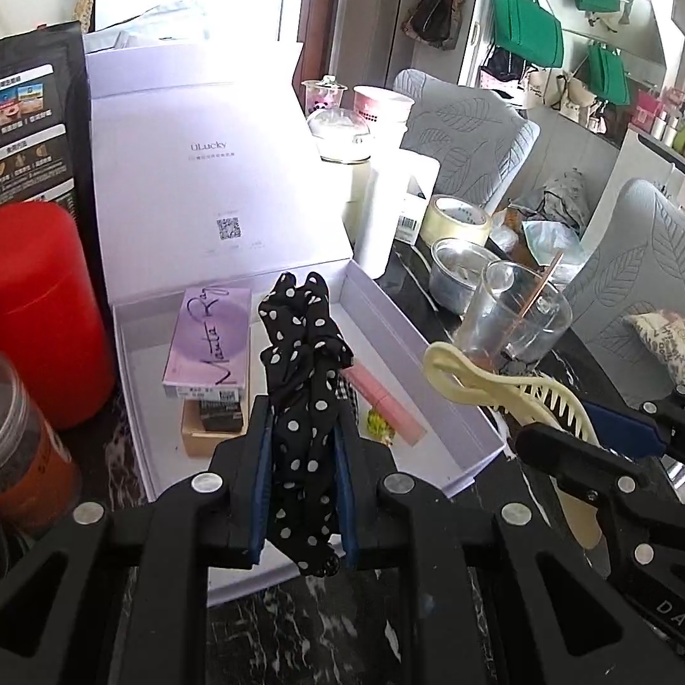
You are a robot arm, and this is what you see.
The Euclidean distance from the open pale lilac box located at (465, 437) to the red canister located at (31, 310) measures 30.3 centimeters.
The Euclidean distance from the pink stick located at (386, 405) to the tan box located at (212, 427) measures 12.1 centimeters.
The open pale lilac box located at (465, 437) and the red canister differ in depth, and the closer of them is the red canister.
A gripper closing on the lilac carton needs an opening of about 5.0 centimeters.
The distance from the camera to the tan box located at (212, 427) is 23.1 centimeters.
